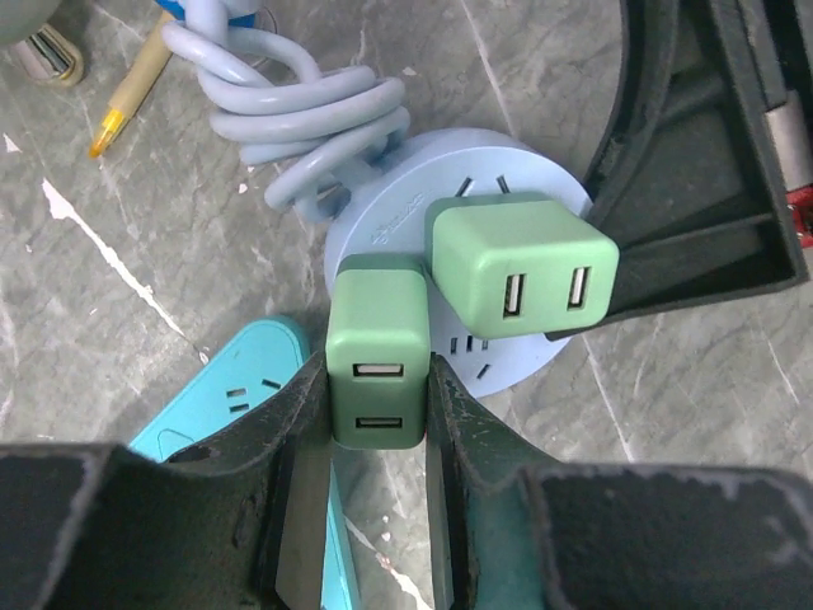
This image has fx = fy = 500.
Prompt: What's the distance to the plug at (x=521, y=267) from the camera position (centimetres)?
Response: 12.8 centimetres.

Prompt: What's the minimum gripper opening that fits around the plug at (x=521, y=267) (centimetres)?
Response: 5.3 centimetres.

